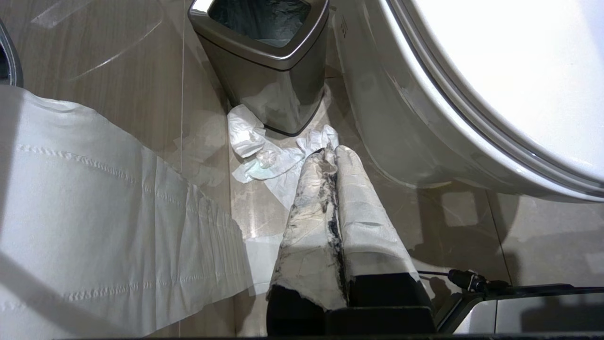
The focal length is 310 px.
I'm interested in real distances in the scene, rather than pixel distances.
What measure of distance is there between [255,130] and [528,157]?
600mm

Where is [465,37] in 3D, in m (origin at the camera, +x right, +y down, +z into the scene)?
(0.168, -0.141, 0.320)

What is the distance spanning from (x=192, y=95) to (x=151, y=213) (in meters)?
0.429

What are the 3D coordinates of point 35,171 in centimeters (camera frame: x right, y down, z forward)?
(-10.1, 0.0, 11.4)

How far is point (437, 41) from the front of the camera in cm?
32.2

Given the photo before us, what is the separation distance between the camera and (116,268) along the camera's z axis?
0.500 feet

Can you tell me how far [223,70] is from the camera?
0.637 meters

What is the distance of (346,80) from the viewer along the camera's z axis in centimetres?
80.1

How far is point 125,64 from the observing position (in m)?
0.342

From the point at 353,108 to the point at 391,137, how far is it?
0.183m

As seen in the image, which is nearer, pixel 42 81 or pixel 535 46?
pixel 42 81

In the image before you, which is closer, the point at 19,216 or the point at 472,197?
the point at 19,216

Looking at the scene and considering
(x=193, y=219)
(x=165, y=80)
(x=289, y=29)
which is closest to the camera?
(x=193, y=219)

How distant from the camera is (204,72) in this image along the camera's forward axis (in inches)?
26.32

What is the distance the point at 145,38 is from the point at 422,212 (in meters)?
0.637

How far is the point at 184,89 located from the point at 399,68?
1.178 feet

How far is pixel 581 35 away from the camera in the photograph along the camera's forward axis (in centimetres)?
31.9

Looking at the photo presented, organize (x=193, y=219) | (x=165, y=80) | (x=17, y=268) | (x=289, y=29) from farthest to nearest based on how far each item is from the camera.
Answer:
(x=289, y=29), (x=165, y=80), (x=193, y=219), (x=17, y=268)

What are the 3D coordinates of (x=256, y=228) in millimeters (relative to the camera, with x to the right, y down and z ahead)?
(-112, 129, 718)

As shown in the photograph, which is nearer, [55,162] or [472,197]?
[55,162]

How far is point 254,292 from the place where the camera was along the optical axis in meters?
0.662

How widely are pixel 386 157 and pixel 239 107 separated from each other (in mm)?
380

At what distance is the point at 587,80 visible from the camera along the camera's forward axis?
0.305m
